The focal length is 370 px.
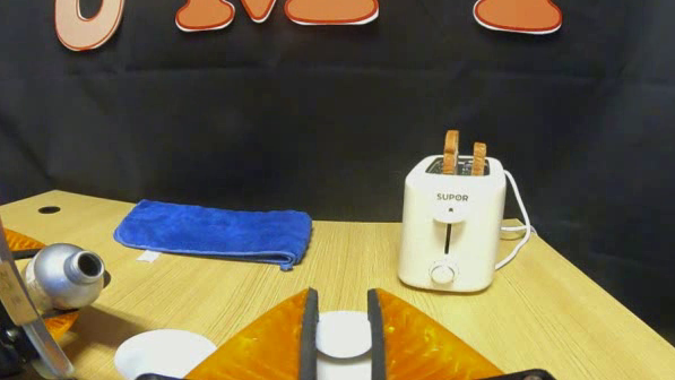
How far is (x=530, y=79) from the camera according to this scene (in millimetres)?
514

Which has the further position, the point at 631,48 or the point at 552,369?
the point at 631,48

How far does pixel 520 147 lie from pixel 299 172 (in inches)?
15.78

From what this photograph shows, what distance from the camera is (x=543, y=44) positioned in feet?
1.581

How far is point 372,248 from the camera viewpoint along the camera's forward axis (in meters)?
0.590

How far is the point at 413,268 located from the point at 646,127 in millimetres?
508

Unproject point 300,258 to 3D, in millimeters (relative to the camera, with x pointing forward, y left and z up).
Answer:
(549, 57, -121)

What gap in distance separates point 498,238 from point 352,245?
0.856 feet

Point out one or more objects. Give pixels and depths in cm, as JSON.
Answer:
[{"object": "folded blue cloth", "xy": [214, 232], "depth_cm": 60.3}, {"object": "bottle", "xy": [61, 276], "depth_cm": 22.0}, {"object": "white toaster", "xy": [446, 238], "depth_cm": 40.8}, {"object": "wooden table", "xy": [583, 351], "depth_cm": 26.9}]

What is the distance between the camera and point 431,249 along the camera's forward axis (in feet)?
1.381

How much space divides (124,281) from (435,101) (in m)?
0.582

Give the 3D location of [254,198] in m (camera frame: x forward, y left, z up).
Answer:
(0.693, 0.160, -0.022)

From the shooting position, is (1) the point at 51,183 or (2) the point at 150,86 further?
(1) the point at 51,183

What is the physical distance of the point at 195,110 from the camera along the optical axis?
0.639 m

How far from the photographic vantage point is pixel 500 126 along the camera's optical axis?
1.838 ft

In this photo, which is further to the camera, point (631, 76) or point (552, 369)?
point (631, 76)

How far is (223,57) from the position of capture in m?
0.590

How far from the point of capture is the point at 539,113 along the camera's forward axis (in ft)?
1.755
